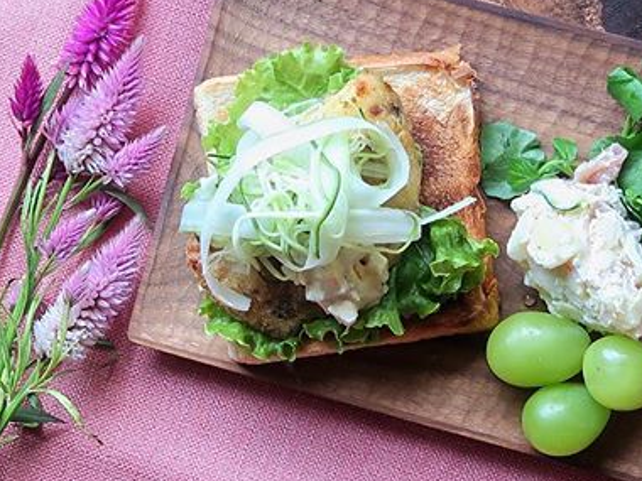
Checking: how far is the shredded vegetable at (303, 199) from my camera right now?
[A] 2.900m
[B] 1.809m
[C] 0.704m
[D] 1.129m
C
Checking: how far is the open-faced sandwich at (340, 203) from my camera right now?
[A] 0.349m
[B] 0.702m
B
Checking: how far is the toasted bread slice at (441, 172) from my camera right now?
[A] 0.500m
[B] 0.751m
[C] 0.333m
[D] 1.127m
B
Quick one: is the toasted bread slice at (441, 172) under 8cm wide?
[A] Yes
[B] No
B
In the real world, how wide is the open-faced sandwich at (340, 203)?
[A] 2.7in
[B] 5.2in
B
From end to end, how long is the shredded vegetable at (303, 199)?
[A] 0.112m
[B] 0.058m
A
